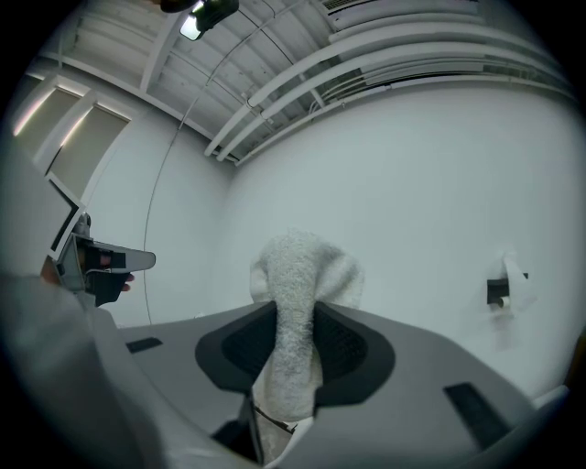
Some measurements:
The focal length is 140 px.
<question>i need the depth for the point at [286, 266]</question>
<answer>10.7 cm.</answer>
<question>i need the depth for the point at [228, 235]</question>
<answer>136.3 cm.</answer>
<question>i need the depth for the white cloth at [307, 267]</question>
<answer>10.6 cm.</answer>
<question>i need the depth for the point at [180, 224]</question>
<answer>123.2 cm.</answer>
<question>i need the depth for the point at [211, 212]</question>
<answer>155.1 cm.</answer>
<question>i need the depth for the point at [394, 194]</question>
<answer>57.6 cm.</answer>
